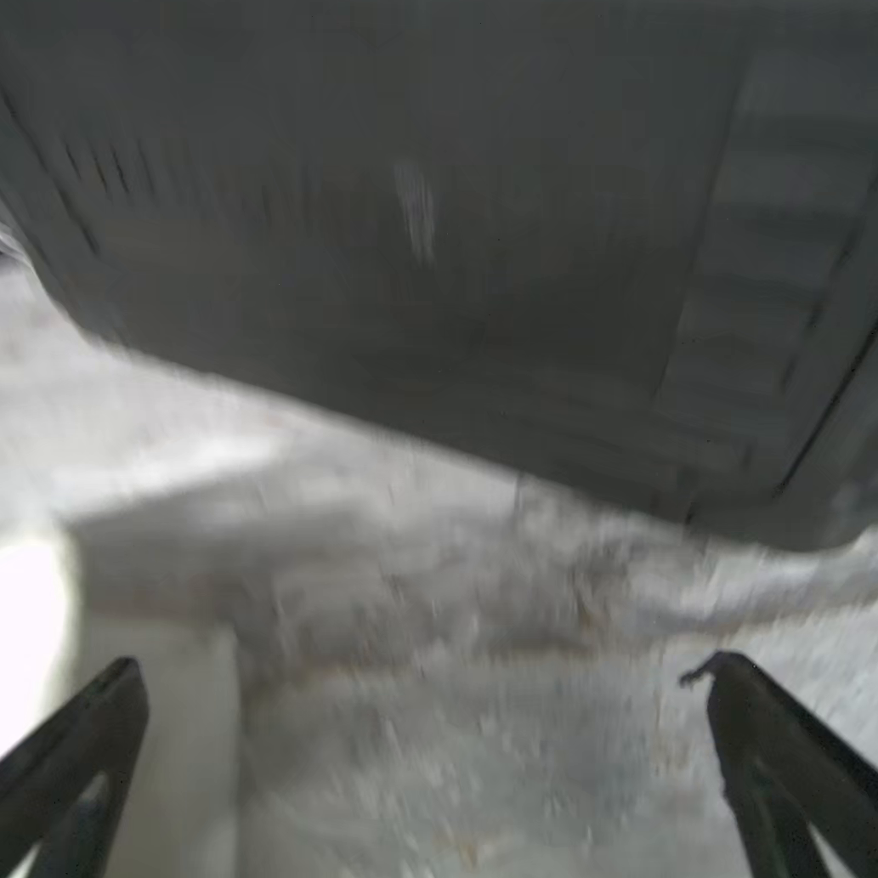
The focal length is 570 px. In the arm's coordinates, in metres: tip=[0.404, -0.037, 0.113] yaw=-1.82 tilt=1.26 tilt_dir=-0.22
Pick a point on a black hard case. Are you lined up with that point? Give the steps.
Black hard case: pixel (438, 175)
Going straight down, the gripper lands at: (471, 823)
Gap right in the picture ≈ 0.002 m
Gap up in the picture ≈ 0.111 m
Picture right, in the arm's axes = (cos(yaw), sin(yaw)) = (cos(-1.82), sin(-1.82)) = (-0.247, -0.969)
Picture up, in the arm's axes = (-sin(yaw), cos(yaw)) = (0.969, -0.247)
Move = gap right × picture right + gap up × picture up = 0.002 × (-0.247, -0.969) + 0.111 × (0.969, -0.247) = (0.107, -0.029) m
New position = tip + move = (0.404, -0.037) + (0.107, -0.029) = (0.511, -0.066) m
Distance to move = √(0.107² + (-0.029)²) = 0.111 m
Lined up (within 0.02 m)? 0.111 ≥ 0.02, so no
